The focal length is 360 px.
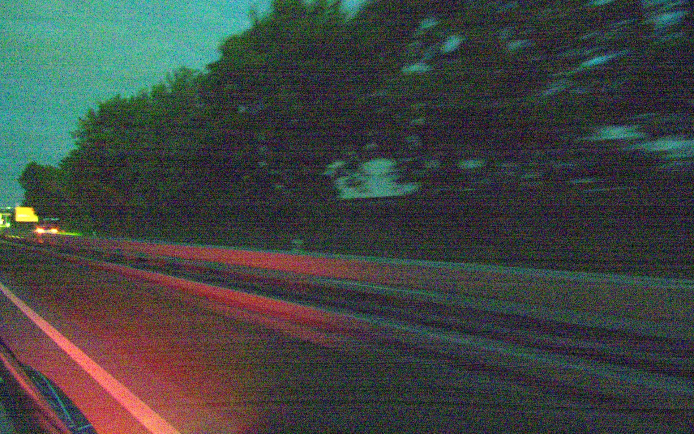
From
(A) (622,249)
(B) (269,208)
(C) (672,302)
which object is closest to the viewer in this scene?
(C) (672,302)

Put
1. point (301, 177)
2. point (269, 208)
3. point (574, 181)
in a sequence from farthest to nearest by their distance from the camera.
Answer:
point (269, 208)
point (301, 177)
point (574, 181)

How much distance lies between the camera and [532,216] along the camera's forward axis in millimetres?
15076

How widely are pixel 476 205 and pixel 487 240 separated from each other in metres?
1.79

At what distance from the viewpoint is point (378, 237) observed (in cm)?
2036

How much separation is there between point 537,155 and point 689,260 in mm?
6220

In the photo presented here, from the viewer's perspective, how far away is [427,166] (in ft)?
69.5

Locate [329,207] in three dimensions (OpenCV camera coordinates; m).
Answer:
(-0.84, -0.59, 24.63)

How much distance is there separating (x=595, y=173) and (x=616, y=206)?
1.71m

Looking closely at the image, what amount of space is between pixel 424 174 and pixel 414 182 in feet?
2.45

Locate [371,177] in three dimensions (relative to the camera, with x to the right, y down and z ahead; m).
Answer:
(1.84, -2.33, 22.45)

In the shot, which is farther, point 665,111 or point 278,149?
point 278,149

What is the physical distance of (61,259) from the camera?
365 inches

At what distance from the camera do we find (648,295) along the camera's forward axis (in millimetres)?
8757

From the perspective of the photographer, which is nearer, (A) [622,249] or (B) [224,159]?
(A) [622,249]

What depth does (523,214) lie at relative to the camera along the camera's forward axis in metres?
16.3

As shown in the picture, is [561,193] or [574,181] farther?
[561,193]

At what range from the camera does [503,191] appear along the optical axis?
1660 cm

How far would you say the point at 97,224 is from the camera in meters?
54.4

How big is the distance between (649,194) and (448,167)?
7709 millimetres

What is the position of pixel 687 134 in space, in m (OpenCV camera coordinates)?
(13.09, -3.00, 13.65)

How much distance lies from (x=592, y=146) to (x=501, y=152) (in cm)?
329

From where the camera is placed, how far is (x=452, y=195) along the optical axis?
1736 centimetres
